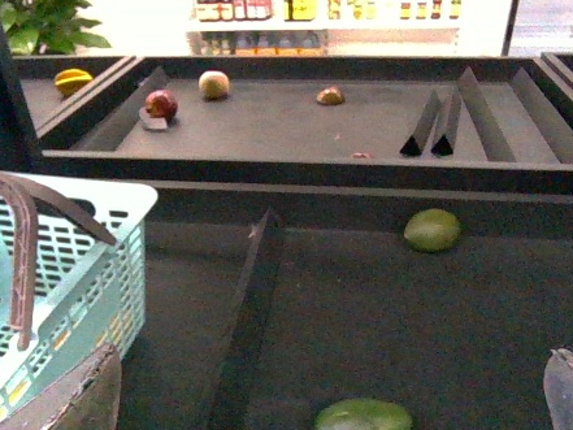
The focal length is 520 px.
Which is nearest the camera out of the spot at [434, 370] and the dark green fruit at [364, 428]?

the dark green fruit at [364, 428]

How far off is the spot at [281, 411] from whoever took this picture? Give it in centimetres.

approximately 56.7 centimetres

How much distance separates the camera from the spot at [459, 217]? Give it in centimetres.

approximately 85.1 centimetres

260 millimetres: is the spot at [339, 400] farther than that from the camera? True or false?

true

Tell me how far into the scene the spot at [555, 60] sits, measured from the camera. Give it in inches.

approximately 54.2 inches

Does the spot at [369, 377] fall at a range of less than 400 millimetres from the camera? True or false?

false

